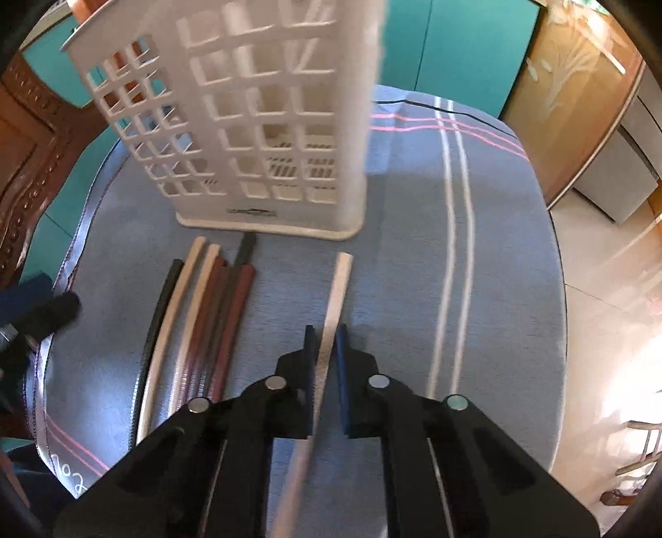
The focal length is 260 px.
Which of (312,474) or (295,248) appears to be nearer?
(312,474)

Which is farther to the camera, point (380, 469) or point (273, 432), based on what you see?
point (380, 469)

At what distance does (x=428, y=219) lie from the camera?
0.518ft

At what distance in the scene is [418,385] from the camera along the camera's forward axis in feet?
0.388

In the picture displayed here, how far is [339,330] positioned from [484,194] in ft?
0.488

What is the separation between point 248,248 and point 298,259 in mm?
33

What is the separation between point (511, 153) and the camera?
18.0cm

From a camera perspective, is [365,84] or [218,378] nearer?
[365,84]

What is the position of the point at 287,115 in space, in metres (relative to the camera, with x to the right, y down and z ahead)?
(-0.016, -0.063, 0.090)

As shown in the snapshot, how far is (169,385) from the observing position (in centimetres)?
11.8

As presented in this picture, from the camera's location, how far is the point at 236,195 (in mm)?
140

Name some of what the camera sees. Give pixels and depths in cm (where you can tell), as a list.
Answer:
- white slotted basket (265, 124)
- single white chopstick (338, 290): 13.7 cm
- desk (414, 248): 15.1 cm

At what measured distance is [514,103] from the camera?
67.9 cm

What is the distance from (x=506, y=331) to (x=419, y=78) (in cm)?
117.9

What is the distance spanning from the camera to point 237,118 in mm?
92

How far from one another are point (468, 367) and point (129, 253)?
24.3cm

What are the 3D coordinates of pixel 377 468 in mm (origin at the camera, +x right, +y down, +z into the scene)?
(26, 103, 100)

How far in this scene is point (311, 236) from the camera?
0.156 meters
